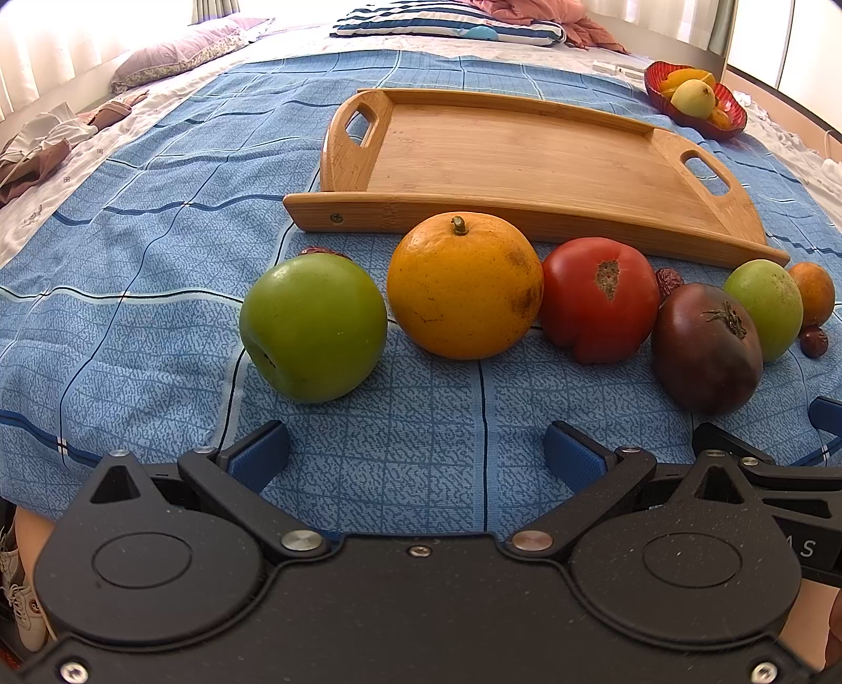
Need the closer of the wooden tray and the dark brown fruit seen at 705,343 to the camera. Reply in plain English.
The dark brown fruit is nearer.
Looking at the picture, what's the actual width of the round green fruit seen at 314,314? Reply in plain English.
Something like 5.4cm.
Quick check: width of the big orange seen at 466,276? Reply in plain English.
Looks like 6.3cm.
Could you work out the distance between the wooden tray seen at 565,172 and the dark brown fruit seen at 705,343? Reply in plain English.
Estimated: 20.1cm.
